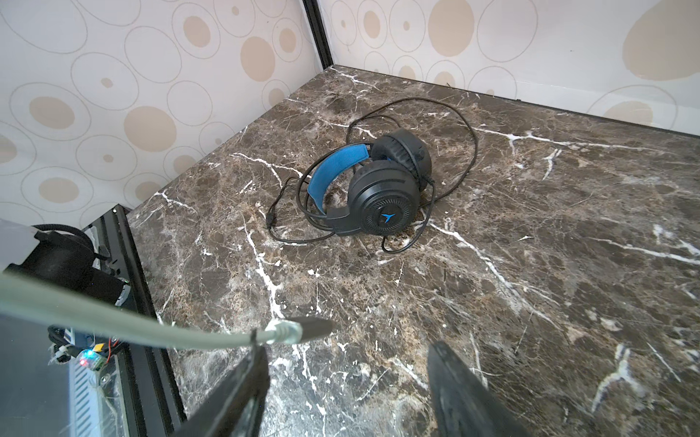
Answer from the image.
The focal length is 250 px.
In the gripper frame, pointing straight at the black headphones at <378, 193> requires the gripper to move down.
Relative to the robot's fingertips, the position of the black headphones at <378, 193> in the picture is higher.
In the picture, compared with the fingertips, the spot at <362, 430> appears lower.
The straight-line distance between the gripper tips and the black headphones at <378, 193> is 22.6 centimetres.
